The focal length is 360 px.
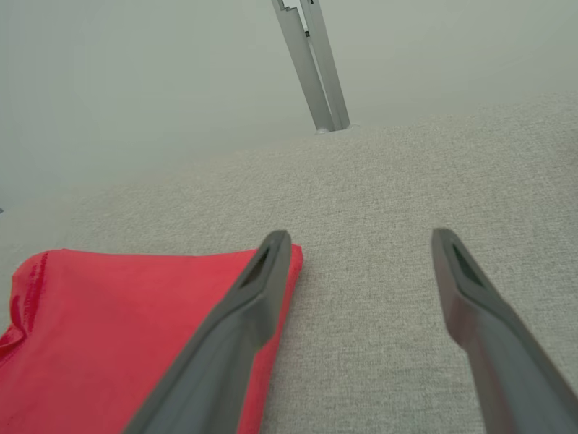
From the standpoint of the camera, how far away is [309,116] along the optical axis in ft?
2.436

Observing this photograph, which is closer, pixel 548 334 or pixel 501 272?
pixel 548 334

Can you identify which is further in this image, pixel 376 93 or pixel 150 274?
pixel 376 93

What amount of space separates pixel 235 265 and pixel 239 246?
5.5 centimetres

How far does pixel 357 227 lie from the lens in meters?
0.260

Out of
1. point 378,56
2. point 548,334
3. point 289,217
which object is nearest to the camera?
point 548,334

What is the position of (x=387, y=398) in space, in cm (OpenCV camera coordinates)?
(4.7, 8.7, 16.6)

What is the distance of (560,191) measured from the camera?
218 mm

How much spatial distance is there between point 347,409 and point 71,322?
0.179 meters

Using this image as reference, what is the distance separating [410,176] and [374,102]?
443 mm

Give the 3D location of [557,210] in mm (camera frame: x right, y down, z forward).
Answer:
(174, -4, 207)

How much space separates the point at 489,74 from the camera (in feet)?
1.942

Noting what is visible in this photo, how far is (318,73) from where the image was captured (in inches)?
26.74

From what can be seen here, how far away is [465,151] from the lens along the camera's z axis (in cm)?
29.1

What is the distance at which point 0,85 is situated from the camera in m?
0.864

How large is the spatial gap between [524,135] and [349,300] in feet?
0.719

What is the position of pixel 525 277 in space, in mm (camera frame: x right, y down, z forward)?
(132, 34, 182)

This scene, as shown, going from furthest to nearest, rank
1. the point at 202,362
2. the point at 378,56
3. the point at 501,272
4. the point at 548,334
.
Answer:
the point at 378,56 → the point at 501,272 → the point at 548,334 → the point at 202,362

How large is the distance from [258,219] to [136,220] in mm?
153

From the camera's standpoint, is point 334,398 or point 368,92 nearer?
point 334,398

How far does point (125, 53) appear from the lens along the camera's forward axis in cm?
75.0

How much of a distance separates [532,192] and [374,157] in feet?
0.474

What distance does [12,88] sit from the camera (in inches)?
33.93
